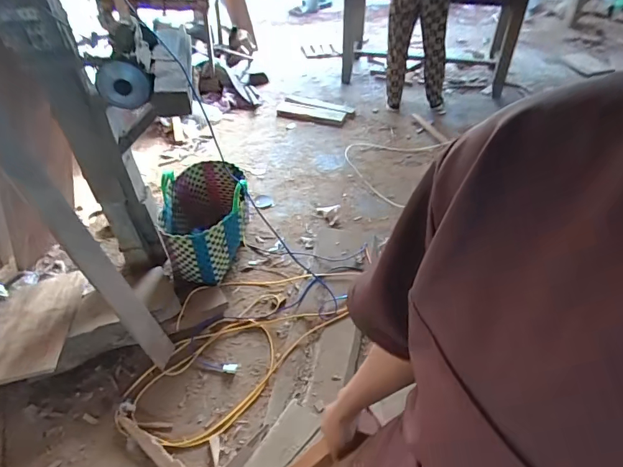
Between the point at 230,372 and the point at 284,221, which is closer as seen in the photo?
the point at 230,372

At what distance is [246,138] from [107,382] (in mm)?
1664

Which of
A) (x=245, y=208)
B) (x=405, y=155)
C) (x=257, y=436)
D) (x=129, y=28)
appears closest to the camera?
(x=129, y=28)

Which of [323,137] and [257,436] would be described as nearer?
[257,436]

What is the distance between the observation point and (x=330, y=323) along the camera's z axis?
1.615 m

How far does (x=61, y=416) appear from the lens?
55.79 inches

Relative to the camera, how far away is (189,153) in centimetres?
256.4

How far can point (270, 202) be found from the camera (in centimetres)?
222.1

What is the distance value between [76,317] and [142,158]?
47.90 inches

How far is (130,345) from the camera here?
1.543 metres

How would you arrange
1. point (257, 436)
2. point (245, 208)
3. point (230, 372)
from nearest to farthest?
1. point (257, 436)
2. point (230, 372)
3. point (245, 208)

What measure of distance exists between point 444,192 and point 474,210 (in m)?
0.045

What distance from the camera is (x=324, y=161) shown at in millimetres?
2546

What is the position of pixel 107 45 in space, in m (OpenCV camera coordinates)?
(-0.546, -0.505, 1.141)

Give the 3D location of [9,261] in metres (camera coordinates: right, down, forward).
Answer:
(-1.294, 0.121, 1.825)

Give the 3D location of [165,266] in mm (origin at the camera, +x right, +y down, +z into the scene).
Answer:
(-608, 138, 1771)

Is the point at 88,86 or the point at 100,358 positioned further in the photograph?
the point at 100,358

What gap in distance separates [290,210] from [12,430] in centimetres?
139.2

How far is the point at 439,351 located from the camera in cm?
22.8

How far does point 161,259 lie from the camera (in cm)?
177.0

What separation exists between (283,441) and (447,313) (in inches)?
47.40

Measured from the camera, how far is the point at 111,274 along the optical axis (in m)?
1.301

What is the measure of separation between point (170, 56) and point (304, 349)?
1069 millimetres
